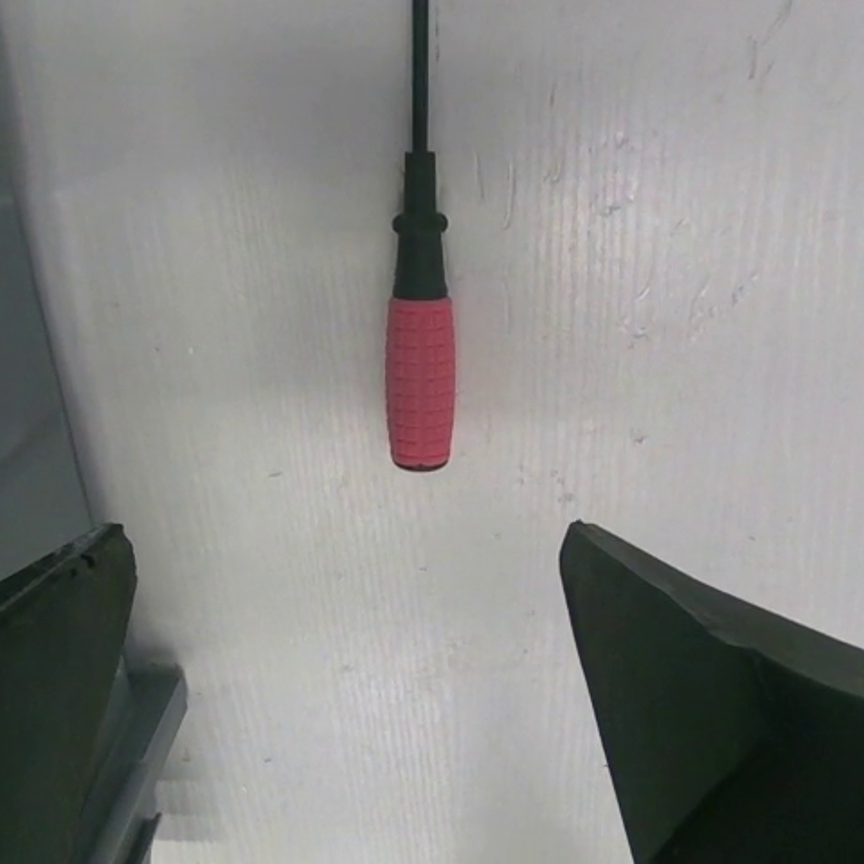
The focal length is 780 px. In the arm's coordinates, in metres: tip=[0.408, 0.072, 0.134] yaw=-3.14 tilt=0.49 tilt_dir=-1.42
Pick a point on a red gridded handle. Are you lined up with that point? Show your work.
Red gridded handle: at (420, 319)
Where the gripper would land: (379, 359)
Gap right in the picture ~ 0.013 m
Gap up in the picture ~ 0.018 m
Picture right, in the arm's axes = (cos(yaw), sin(yaw)) = (cos(-3.14), sin(-3.14)) = (-1.000, -0.002)
Picture up, in the arm's axes = (-sin(yaw), cos(yaw)) = (0.002, -1.000)
Move = gap right * picture right + gap up * picture up = 0.013 * (-1.000, -0.002) + 0.018 * (0.002, -1.000) = (-0.013, -0.018) m
Target = tip + move = (0.408, 0.072) + (-0.013, -0.018) = (0.395, 0.054) m
Length of the move = sqrt((-0.013)**2 + (-0.018)**2) = 0.022 m
Lined up (within 0.02 m)? 0.022 >= 0.02, so no
